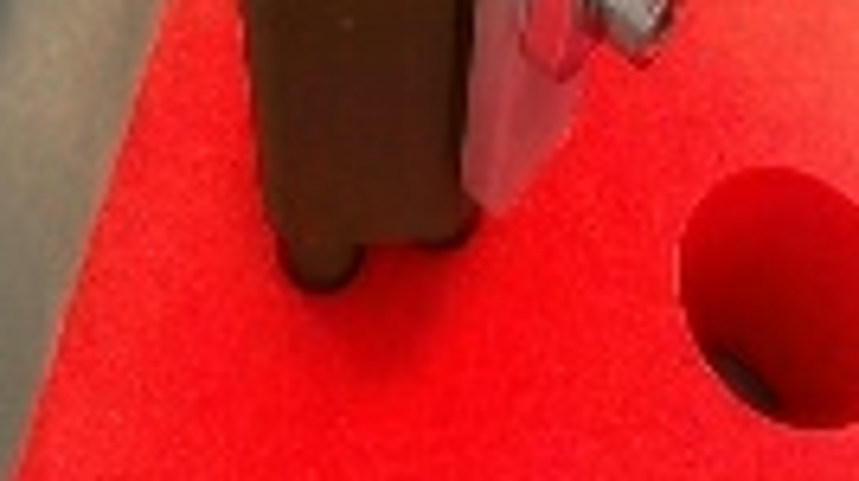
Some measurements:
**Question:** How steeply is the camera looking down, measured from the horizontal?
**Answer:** 59°.

